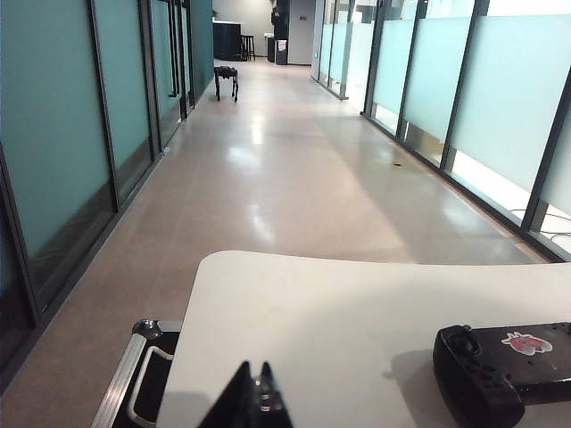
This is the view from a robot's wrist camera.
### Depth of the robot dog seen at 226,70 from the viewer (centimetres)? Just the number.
587.7

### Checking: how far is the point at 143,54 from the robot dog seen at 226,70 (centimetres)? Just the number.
329.3

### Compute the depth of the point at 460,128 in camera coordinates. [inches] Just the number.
118.2

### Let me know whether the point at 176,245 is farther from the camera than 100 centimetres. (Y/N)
Y

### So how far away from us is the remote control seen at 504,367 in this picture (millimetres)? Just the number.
383

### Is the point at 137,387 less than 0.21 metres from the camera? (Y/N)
N

